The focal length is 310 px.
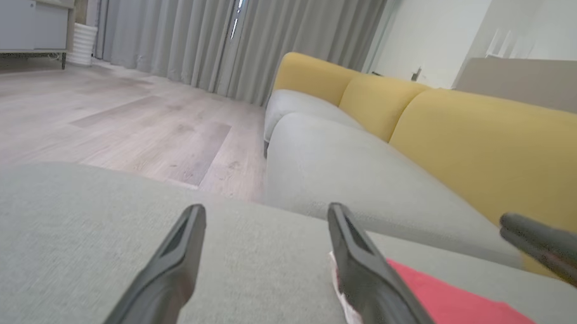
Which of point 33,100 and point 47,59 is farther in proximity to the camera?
point 47,59

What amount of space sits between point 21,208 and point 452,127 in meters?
1.322

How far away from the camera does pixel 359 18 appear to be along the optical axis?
353.0 cm

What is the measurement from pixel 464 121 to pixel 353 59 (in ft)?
8.741

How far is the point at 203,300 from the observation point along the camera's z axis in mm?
226

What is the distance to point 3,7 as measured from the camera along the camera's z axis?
1692mm

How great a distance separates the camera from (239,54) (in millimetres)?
3539

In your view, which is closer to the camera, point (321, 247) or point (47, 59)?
point (321, 247)

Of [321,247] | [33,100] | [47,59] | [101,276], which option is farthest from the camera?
[47,59]

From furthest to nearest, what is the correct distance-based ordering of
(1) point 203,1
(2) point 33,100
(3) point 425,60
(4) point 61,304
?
(1) point 203,1 → (3) point 425,60 → (2) point 33,100 → (4) point 61,304

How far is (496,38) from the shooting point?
1.732 metres

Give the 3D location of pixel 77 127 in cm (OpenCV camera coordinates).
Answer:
(-101.8, -17.0, 142.0)

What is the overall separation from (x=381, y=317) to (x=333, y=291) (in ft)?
0.782

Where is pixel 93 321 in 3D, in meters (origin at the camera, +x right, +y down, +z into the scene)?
(-0.127, 0.104, 0.182)

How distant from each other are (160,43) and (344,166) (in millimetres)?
3321

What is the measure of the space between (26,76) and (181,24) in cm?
180.2

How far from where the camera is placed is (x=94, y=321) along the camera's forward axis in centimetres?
18.2

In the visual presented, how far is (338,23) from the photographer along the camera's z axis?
352.4 cm

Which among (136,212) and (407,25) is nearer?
(136,212)

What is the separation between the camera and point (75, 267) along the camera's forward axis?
219 mm

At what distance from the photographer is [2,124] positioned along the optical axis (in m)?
1.210

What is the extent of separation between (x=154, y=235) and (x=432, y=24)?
257.2cm

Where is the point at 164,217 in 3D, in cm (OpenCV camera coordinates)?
(-13.4, 6.0, 32.2)
